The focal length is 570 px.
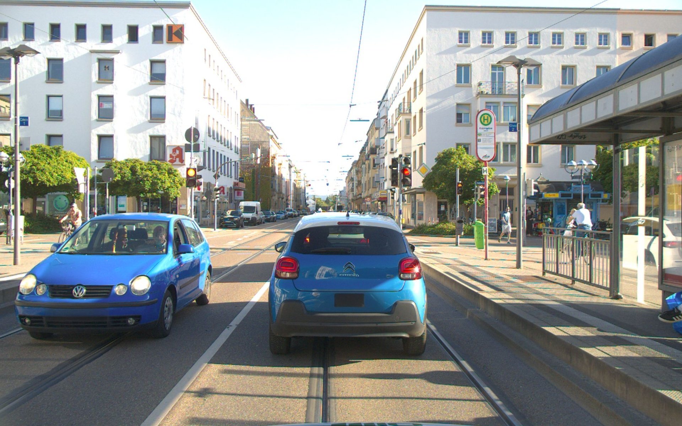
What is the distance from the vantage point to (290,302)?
576 centimetres

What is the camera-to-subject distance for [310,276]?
19.0 ft

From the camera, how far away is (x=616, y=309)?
23.8 feet

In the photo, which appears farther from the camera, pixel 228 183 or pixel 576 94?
pixel 228 183

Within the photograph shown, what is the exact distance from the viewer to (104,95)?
4755cm

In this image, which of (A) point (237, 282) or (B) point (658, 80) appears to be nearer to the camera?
(B) point (658, 80)

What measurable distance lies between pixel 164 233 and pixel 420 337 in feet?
14.4

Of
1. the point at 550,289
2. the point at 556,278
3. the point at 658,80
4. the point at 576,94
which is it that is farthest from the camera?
the point at 556,278

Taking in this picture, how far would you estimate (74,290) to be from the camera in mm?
6623

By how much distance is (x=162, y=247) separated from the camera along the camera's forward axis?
7780 mm

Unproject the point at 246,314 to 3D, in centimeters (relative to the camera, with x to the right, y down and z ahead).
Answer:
(-147, 147, 841)

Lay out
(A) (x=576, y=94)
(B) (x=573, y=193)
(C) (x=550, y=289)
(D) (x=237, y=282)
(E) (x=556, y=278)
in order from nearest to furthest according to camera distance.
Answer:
1. (A) (x=576, y=94)
2. (C) (x=550, y=289)
3. (E) (x=556, y=278)
4. (D) (x=237, y=282)
5. (B) (x=573, y=193)

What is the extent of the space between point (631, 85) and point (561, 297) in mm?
3375

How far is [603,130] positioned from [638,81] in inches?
67.0

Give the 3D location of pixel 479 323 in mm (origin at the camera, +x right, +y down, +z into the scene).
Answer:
(1806, 1479, 7793)

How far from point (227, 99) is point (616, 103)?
6321 centimetres

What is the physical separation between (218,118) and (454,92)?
25881mm

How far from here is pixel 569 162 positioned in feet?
161

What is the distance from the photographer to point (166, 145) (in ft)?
157

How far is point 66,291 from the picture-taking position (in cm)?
664

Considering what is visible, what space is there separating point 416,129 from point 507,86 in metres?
8.98

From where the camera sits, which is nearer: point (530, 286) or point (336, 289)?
point (336, 289)

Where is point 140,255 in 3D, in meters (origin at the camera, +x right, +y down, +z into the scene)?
(-2.63, 0.56, 7.30)
